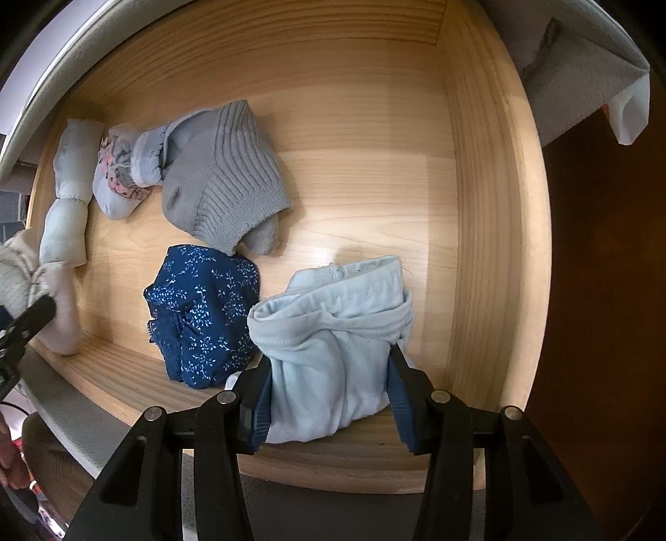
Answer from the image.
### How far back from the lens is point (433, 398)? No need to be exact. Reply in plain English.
Depth: 0.07 m.

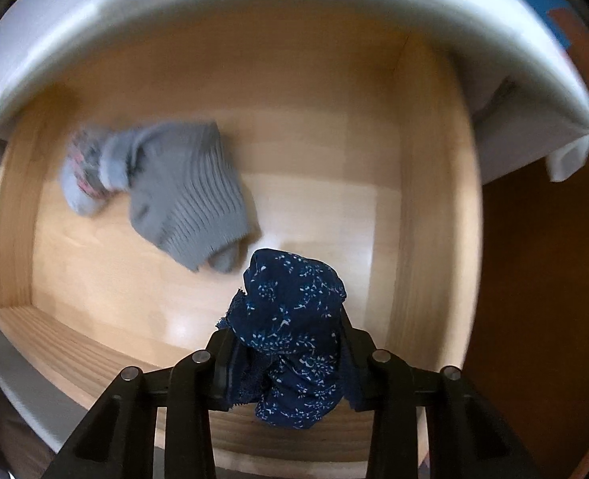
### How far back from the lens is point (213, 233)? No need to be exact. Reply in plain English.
Depth: 0.15 m.

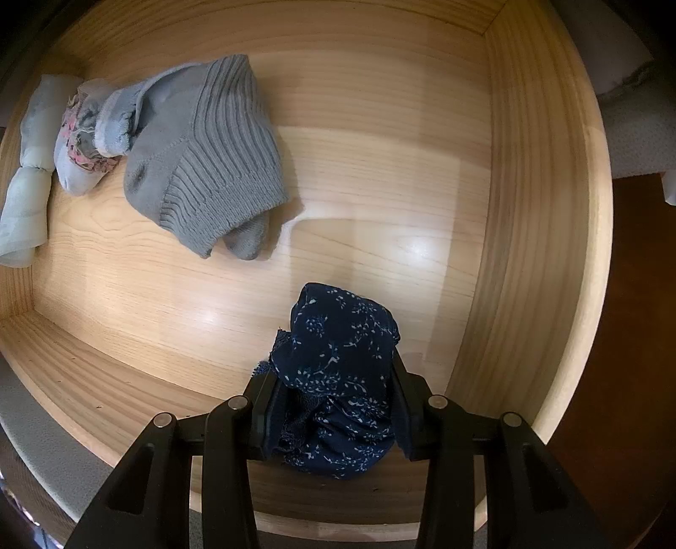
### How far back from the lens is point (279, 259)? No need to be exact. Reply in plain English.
Depth: 0.14 m.

